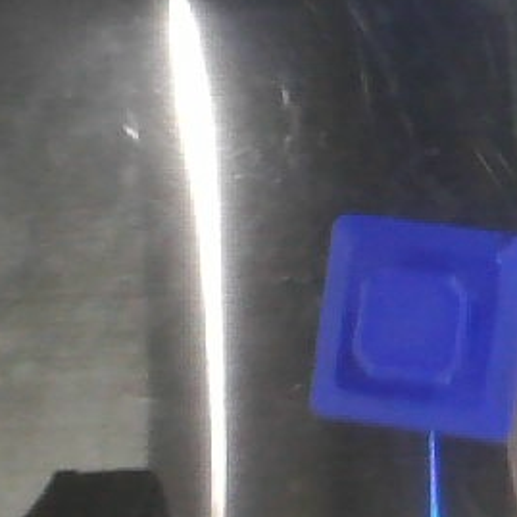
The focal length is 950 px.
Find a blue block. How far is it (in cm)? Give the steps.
Location: (421, 335)
Edge pixels: (410, 429), (436, 226)
Span in pixels = sqrt((436 - 410)**2 + (429 - 226)**2) = 205 px
Real span ~ 4.6 cm
Depth = focal length * real span / span in pixels = 950 * 4.6 / 205 = 21.3 cm
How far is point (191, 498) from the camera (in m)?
0.279
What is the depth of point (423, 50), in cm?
28.3
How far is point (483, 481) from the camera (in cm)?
27.0
